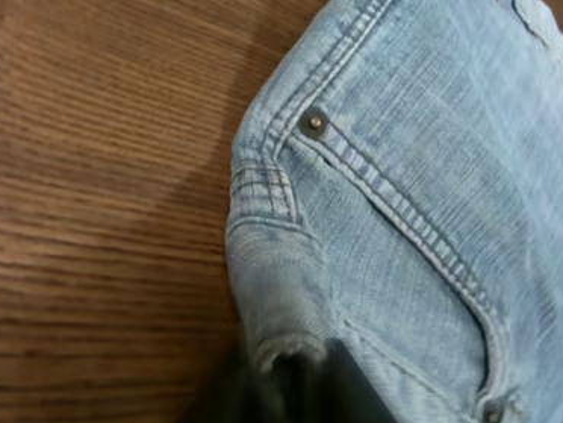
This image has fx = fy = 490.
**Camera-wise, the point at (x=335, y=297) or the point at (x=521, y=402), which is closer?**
The point at (x=335, y=297).

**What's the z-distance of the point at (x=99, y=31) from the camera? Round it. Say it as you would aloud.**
Thirteen centimetres.

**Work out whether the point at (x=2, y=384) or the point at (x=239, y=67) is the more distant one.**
The point at (x=239, y=67).

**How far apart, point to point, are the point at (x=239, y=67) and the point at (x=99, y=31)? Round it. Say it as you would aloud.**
Four centimetres.

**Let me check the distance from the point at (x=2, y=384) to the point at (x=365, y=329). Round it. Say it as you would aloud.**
Nine centimetres.

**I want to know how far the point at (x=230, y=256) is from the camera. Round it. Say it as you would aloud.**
Thirteen centimetres.

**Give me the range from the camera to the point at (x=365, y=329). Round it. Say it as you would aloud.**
Fifteen centimetres.

